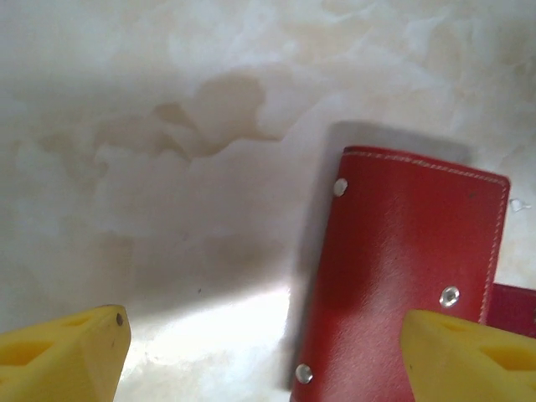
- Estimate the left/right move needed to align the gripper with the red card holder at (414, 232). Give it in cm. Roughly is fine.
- 6cm to the right
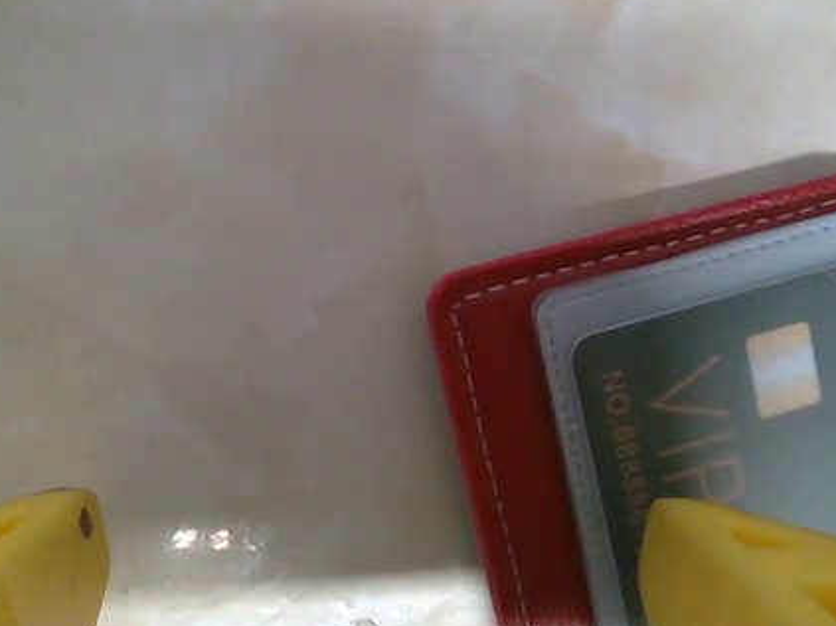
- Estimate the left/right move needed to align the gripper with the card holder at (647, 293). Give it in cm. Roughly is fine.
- 3cm to the right
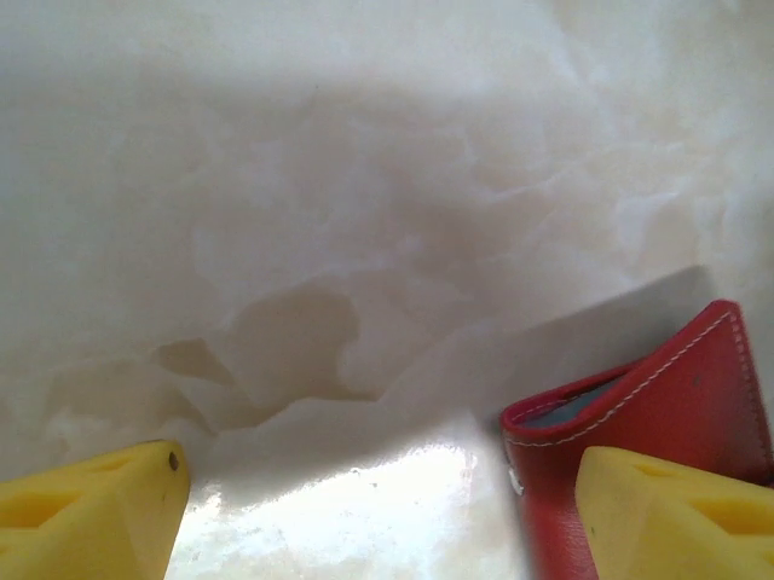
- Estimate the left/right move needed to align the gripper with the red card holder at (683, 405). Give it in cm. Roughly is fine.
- 7cm to the right
